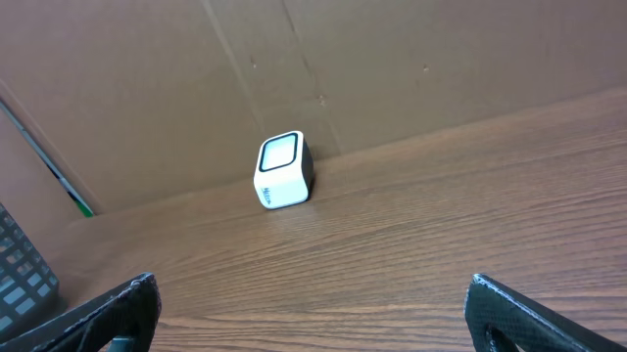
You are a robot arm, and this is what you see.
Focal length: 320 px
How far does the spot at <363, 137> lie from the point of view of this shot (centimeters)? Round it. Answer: 64 cm.
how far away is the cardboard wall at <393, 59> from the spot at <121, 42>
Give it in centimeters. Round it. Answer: 55 cm.
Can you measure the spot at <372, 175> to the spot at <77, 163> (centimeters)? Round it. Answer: 85 cm.
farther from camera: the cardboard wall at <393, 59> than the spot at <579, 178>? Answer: Yes.
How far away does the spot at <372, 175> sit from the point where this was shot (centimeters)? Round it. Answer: 54 cm.
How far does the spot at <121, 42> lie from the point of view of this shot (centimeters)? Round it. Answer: 66 cm.
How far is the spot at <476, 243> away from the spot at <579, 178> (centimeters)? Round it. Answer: 15 cm.
